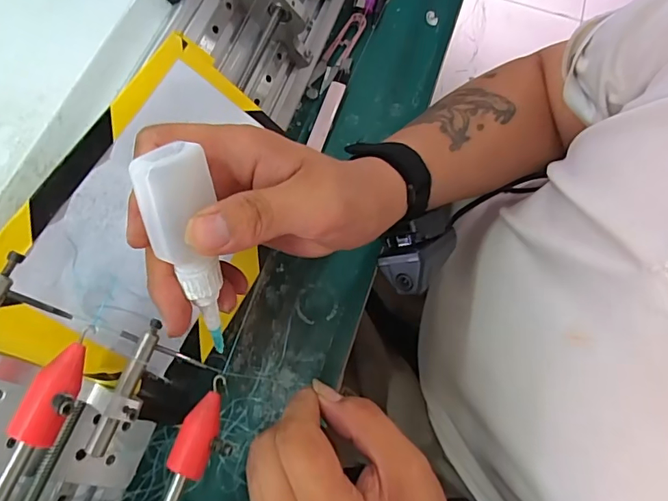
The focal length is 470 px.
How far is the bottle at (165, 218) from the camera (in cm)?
22.4
